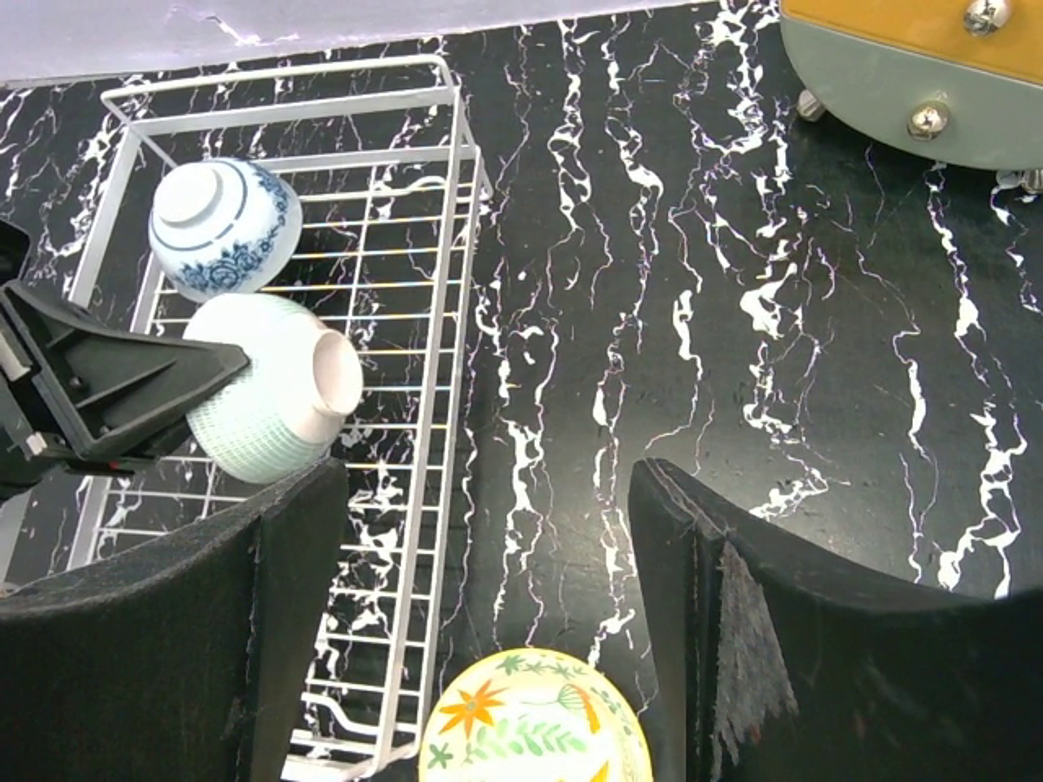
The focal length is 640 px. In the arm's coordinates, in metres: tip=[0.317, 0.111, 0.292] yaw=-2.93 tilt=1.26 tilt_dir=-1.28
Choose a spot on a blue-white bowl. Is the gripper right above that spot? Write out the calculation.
Blue-white bowl: at (225, 215)
Going straight down, the gripper lands at: (607, 580)
Error right in the picture ≈ -0.240 m
Error up in the picture ≈ 0.242 m
Picture right, in the arm's axes = (cos(yaw), sin(yaw)) = (cos(-2.93), sin(-2.93)) = (-0.978, -0.210)
Picture up, in the arm's axes = (-sin(yaw), cos(yaw)) = (0.210, -0.978)
Move = error right × picture right + error up × picture up = -0.240 × (-0.978, -0.210) + 0.242 × (0.210, -0.978) = (0.286, -0.186) m
Goal = tip + move = (0.317, 0.111) + (0.286, -0.186) = (0.603, -0.075) m
Distance to move = √(0.286² + (-0.186)²) = 0.341 m
Lined up (within 0.02 m)? 0.341 ≥ 0.02, so no
